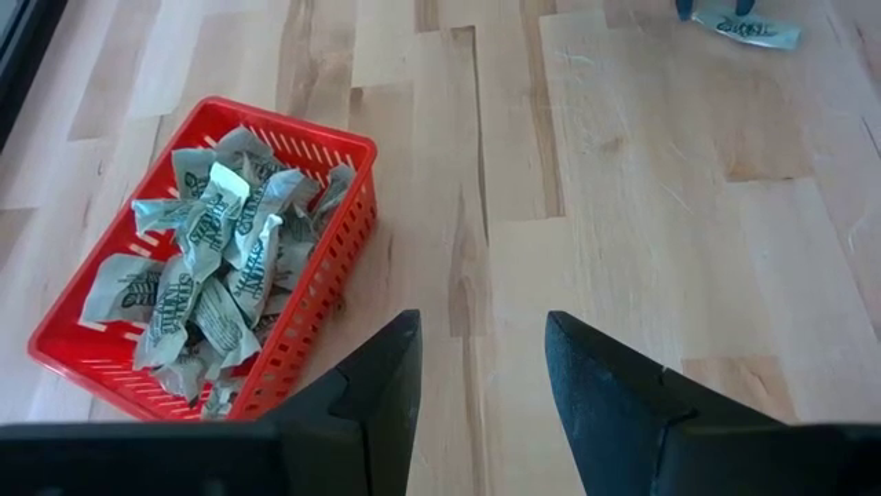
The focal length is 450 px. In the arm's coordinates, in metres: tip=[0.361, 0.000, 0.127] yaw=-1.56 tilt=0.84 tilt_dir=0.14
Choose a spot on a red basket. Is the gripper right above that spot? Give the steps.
Red basket: at (84, 349)
Going straight down, the gripper lands at: (501, 405)
Error right in the image ≈ -0.196 m
Error up in the image ≈ 0.022 m
Image right, in the arm's axes = (cos(yaw), sin(yaw)) = (cos(-1.56), sin(-1.56)) = (0.011, -1.000)
Image up, in the arm's axes = (-sin(yaw), cos(yaw)) = (1.000, 0.011)
Move = error right × image right + error up × image up = -0.196 × (0.011, -1.000) + 0.022 × (1.000, 0.011) = (0.020, 0.196) m
New position = tip + move = (0.361, 0.000) + (0.020, 0.196) = (0.381, 0.196) m
Length of the move = √(0.020² + 0.196²) = 0.197 m
Lined up (within 0.02 m)? 0.197 ≥ 0.02, so no
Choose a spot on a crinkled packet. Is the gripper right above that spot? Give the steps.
Crinkled packet: at (120, 301)
Going straight down, the gripper lands at: (501, 405)
Error right in the image ≈ -0.176 m
Error up in the image ≈ 0.043 m
Image right, in the arm's axes = (cos(yaw), sin(yaw)) = (cos(-1.56), sin(-1.56)) = (0.011, -1.000)
Image up, in the arm's axes = (-sin(yaw), cos(yaw)) = (1.000, 0.011)
Move = error right × image right + error up × image up = -0.176 × (0.011, -1.000) + 0.043 × (1.000, 0.011) = (0.041, 0.176) m
New position = tip + move = (0.361, 0.000) + (0.041, 0.176) = (0.402, 0.176) m
Length of the move = √(0.041² + 0.176²) = 0.181 m
Lined up (within 0.02 m)? 0.181 ≥ 0.02, so no
